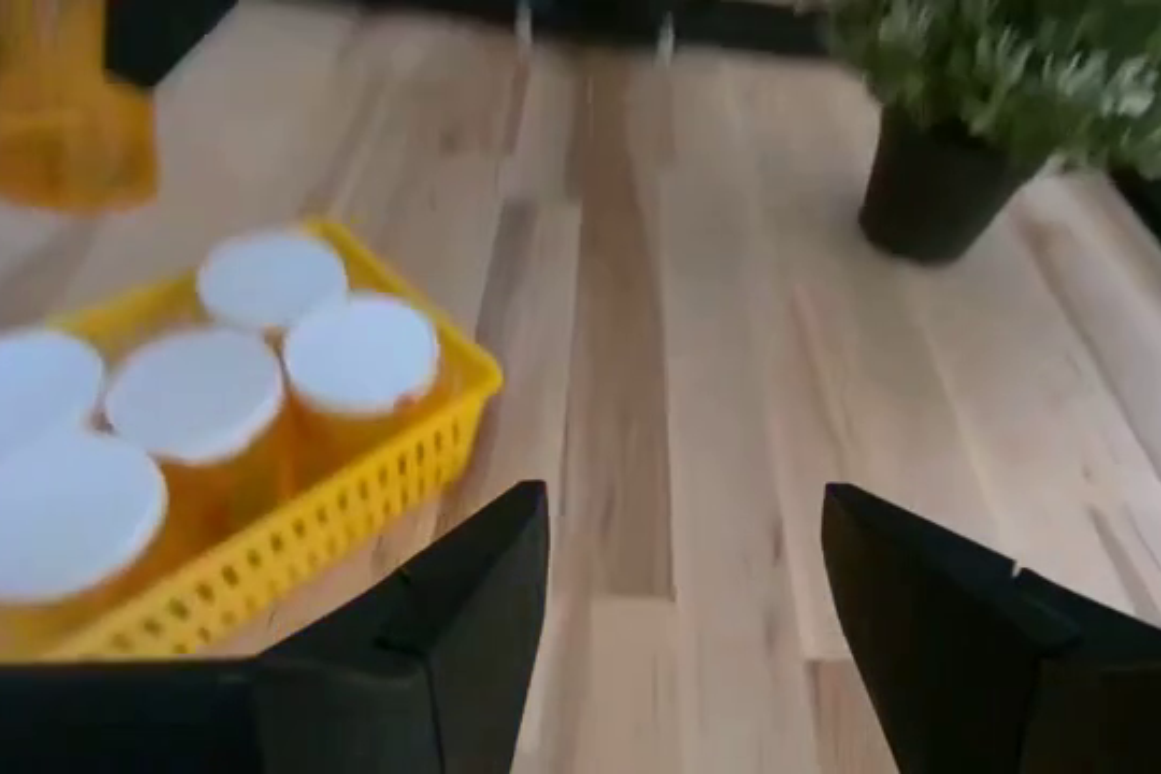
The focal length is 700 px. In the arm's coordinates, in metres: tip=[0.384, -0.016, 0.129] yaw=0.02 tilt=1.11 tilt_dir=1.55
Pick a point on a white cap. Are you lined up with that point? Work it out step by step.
White cap: at (50, 523)
Spot straight below the gripper: (623, 761)
Gap right in the picture: about -0.145 m
Gap up in the picture: about 0.029 m
Picture right, in the arm's axes = (cos(yaw), sin(yaw)) = (cos(0.02), sin(0.02)) = (1.000, 0.020)
Picture up, in the arm's axes = (-sin(yaw), cos(yaw)) = (-0.020, 1.000)
Move = gap right * picture right + gap up * picture up = -0.145 * (1.000, 0.020) + 0.029 * (-0.020, 1.000) = (-0.146, 0.026) m
Goal = tip + move = (0.384, -0.016) + (-0.146, 0.026) = (0.238, 0.010) m
Length of the move = sqrt((-0.146)^2 + 0.026^2) = 0.148 m
Lined up (within 0.02 m)? 0.148 >= 0.02, so no
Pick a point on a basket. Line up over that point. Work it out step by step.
Basket: at (241, 577)
Spot straight below the gripper: (623, 761)
Gap right in the picture: about -0.110 m
Gap up in the picture: about 0.032 m
Picture right, in the arm's axes = (cos(yaw), sin(yaw)) = (cos(0.02), sin(0.02)) = (1.000, 0.020)
Picture up, in the arm's axes = (-sin(yaw), cos(yaw)) = (-0.020, 1.000)
Move = gap right * picture right + gap up * picture up = -0.110 * (1.000, 0.020) + 0.032 * (-0.020, 1.000) = (-0.111, 0.030) m
Goal = tip + move = (0.384, -0.016) + (-0.111, 0.030) = (0.273, 0.014) m
Length of the move = sqrt((-0.111)^2 + 0.030^2) = 0.115 m
Lined up to begin with (within 0.02 m)? 0.115 >= 0.02, so no
